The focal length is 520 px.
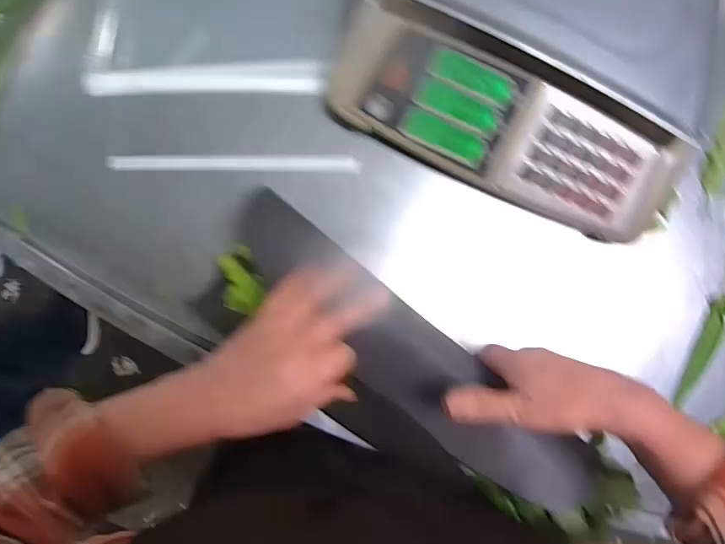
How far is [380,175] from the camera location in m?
0.477

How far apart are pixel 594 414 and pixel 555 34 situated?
30.4 centimetres

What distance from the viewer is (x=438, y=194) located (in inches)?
18.84

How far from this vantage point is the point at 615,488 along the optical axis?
1.164 feet

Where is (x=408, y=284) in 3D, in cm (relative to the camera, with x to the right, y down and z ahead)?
(4.5, 1.2, 51.0)

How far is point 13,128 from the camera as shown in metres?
0.467

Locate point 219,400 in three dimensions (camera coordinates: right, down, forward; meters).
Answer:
(-0.095, 0.087, 0.333)

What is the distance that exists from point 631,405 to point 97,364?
121.2 cm

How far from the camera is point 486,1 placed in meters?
0.388

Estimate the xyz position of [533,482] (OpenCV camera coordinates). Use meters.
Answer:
(0.127, 0.162, 0.356)

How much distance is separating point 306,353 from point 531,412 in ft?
0.503

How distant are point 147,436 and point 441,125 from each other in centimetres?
34.6

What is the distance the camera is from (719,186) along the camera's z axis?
0.493 m

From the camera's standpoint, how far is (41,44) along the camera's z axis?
46.8 centimetres

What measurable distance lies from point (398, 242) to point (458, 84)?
0.524 feet

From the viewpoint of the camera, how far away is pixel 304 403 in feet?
1.173

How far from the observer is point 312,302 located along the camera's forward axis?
14.50 inches
